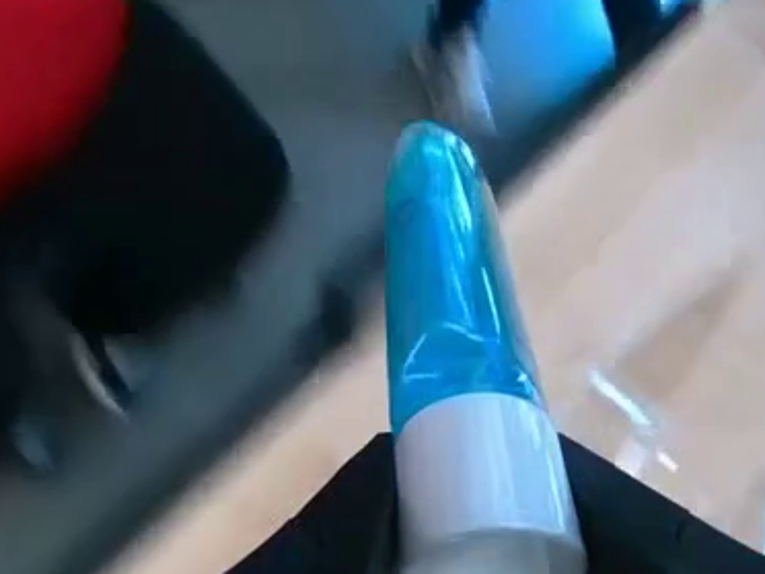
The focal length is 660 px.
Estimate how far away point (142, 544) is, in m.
0.279
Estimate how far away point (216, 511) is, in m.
0.287
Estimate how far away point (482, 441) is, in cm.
8.0
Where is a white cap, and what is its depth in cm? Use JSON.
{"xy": [494, 560], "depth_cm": 7.4}
